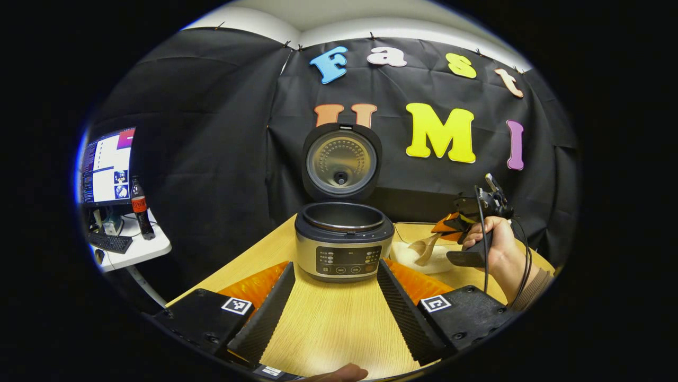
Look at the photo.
Is it the case that the rice cooker at 343,241 is closer to the camera than the spot at 214,244? Answer: Yes.
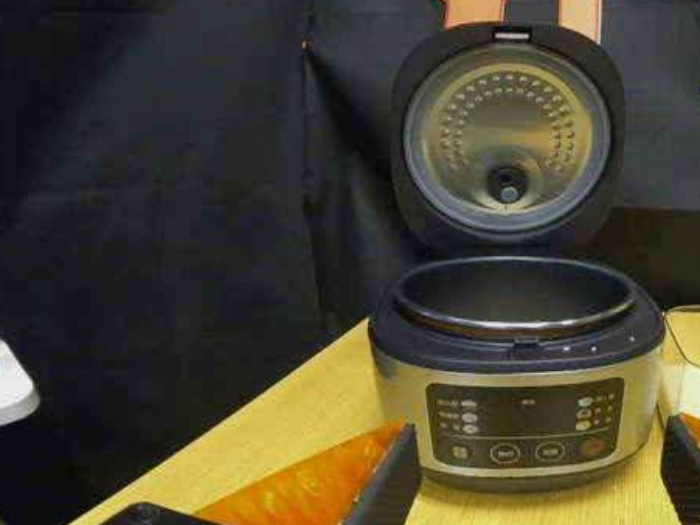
Is it the case that the spot at 408,107 is closer to the camera than the rice cooker at 516,367? Answer: No.
